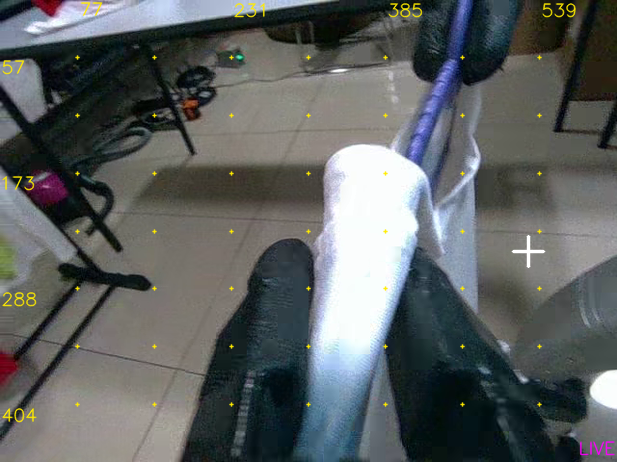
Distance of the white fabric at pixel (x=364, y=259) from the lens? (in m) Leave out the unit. 0.077
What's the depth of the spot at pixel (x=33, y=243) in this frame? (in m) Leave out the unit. 0.954
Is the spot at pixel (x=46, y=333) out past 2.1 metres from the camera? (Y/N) N
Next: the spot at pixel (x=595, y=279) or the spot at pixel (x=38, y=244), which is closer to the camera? spot at pixel (x=595, y=279)
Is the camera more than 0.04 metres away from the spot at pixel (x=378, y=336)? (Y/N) Y
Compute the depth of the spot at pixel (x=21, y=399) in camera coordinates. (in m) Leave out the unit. 0.962
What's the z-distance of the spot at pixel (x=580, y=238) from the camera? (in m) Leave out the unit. 1.041
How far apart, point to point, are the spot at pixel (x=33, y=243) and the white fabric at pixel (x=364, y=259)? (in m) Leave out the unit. 1.122
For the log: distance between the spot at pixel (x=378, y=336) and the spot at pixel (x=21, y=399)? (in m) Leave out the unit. 1.224
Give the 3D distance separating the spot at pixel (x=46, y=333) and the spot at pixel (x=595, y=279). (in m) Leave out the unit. 1.275
